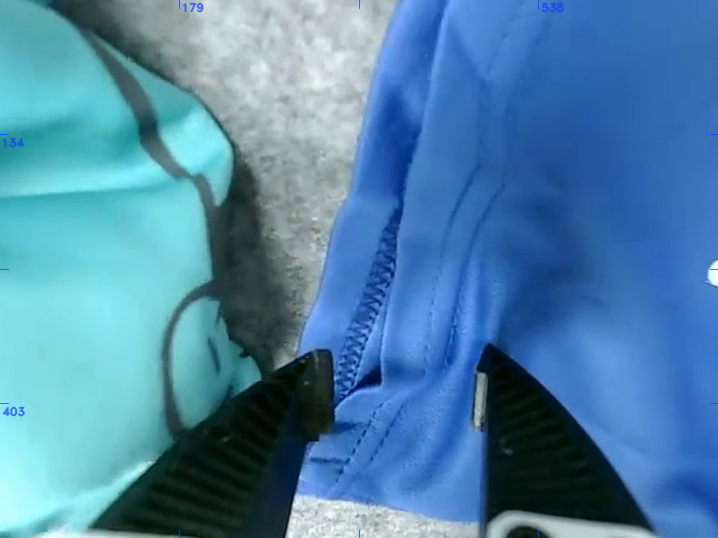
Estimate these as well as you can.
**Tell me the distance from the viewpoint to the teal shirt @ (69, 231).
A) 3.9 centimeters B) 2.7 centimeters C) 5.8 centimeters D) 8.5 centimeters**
D

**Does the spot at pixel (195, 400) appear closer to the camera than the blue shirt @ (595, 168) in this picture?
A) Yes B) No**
A

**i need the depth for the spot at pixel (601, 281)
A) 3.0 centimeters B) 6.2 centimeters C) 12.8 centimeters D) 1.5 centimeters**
C

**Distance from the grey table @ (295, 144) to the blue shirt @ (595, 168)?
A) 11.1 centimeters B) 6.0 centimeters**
B

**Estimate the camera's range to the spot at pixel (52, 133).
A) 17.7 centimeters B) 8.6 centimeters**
B

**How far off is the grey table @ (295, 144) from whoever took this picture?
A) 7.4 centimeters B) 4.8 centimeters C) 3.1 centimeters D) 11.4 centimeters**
D

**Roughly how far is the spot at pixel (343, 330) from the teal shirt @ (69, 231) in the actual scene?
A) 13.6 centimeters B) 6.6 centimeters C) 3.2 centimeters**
B

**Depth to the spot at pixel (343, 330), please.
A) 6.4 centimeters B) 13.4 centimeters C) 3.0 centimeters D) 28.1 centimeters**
B

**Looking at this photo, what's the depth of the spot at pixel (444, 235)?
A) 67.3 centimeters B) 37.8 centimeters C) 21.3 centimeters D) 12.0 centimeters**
D

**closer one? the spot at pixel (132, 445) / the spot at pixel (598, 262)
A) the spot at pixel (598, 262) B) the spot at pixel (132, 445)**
B

